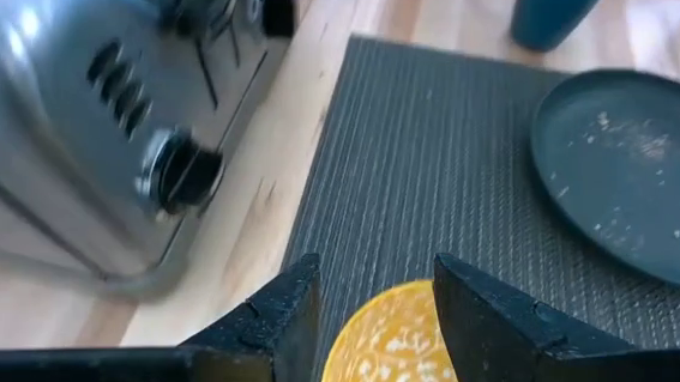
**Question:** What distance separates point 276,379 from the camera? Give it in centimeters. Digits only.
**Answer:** 5.9

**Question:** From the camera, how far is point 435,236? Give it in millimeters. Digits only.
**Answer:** 279

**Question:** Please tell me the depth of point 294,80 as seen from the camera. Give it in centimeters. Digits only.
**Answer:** 35.4

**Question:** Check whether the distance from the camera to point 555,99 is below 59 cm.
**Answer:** Yep

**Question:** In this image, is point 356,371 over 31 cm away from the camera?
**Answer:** Nope

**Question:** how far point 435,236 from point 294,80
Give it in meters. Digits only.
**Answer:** 0.188

